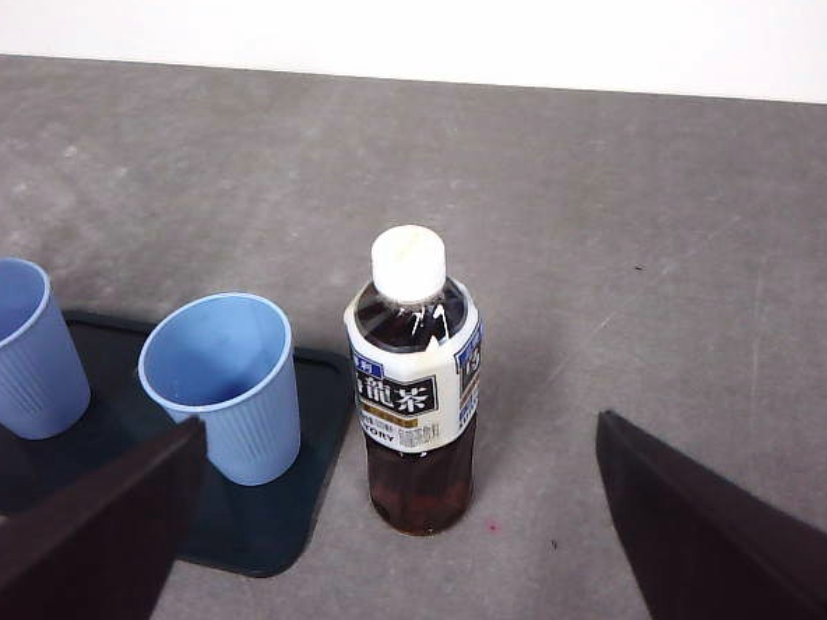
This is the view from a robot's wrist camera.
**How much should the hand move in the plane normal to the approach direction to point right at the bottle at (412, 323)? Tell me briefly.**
It's 0.4 cm to the right and 3.9 cm down.

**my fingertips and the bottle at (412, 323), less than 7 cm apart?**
no

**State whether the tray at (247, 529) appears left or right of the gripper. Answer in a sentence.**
Aligning the TCP with the tray at (247, 529) requires a shift to the left.

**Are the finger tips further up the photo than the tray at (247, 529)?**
Yes.

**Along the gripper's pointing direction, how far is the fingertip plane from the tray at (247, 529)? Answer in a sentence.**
Depth-wise, along the approach, the tray at (247, 529) lies in front of the fingers by 19.6 cm.

